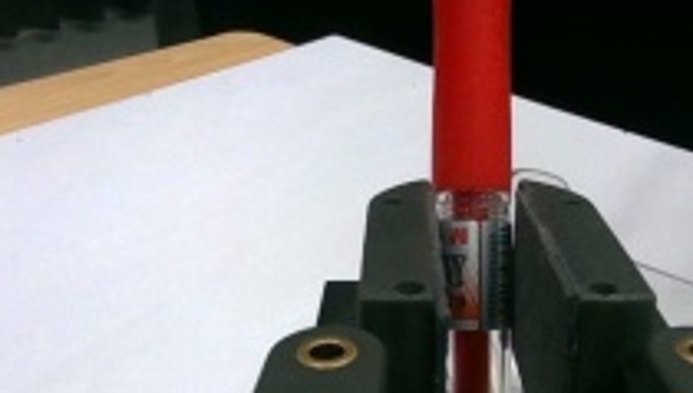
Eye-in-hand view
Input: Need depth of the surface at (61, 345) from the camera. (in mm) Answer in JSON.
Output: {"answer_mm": 264}
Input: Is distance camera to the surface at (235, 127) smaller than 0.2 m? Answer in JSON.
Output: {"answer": false}
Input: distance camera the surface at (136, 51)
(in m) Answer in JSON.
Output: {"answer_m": 2.383}
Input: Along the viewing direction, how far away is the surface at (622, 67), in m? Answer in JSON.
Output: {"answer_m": 0.828}
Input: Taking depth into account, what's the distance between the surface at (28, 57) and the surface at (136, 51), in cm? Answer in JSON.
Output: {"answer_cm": 30.8}
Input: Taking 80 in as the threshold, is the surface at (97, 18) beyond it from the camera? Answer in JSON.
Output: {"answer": true}
